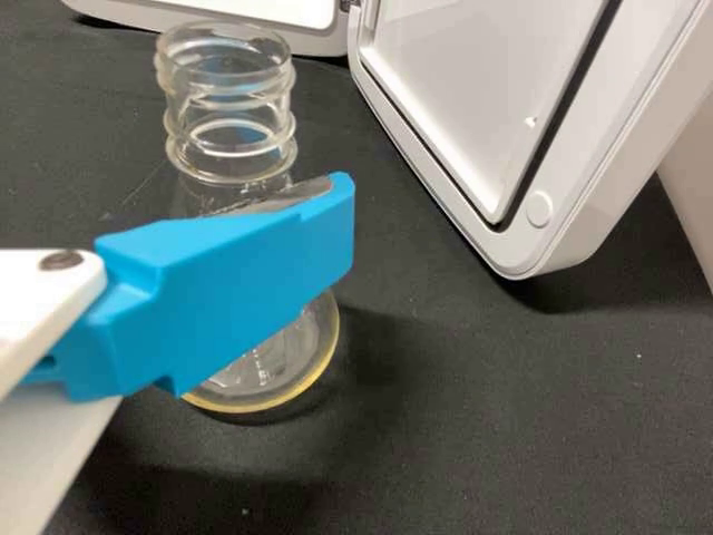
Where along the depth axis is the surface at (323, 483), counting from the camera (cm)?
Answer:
17.6cm
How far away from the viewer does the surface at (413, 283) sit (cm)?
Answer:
24.8cm
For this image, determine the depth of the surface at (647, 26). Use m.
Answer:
0.157m
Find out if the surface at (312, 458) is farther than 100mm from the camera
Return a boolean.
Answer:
true
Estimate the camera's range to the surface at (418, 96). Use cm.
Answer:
31.0cm
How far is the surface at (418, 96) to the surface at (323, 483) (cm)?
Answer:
23.6cm
